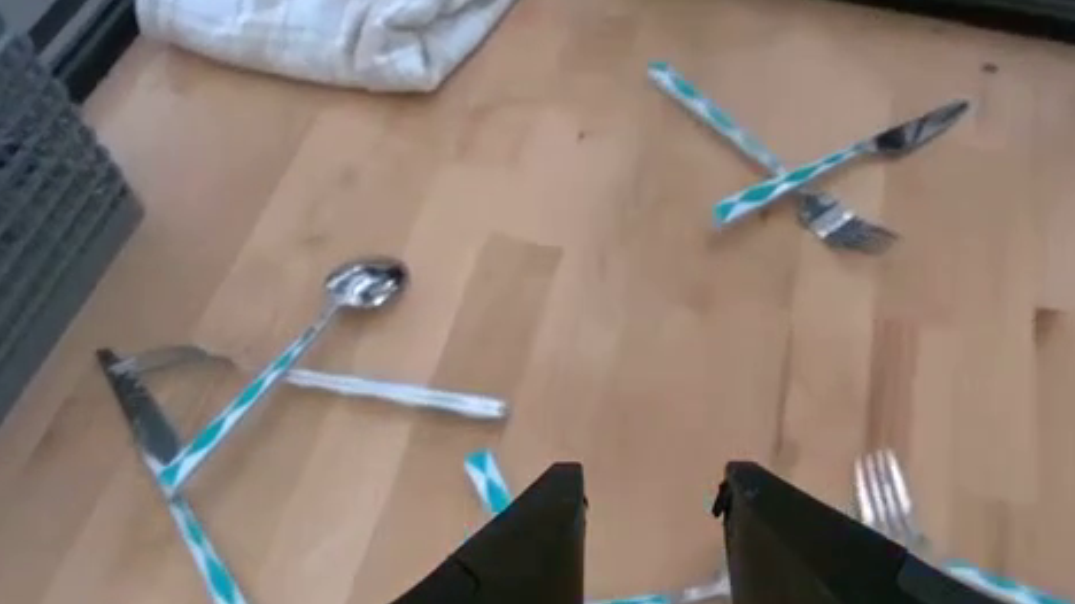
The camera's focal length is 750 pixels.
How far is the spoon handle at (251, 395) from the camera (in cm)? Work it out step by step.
Actual span ~ 12.3 cm
Opposite edges: (161, 485), (334, 313)
Apparent span = sqrt((334 - 161)**2 + (485 - 313)**2) = 244 px
Distance = focal length * actual span / apparent span = 750 * 12.3 / 244 = 37.8 cm
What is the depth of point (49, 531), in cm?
36.5
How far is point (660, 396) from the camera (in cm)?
40.8
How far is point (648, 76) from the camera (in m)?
0.522
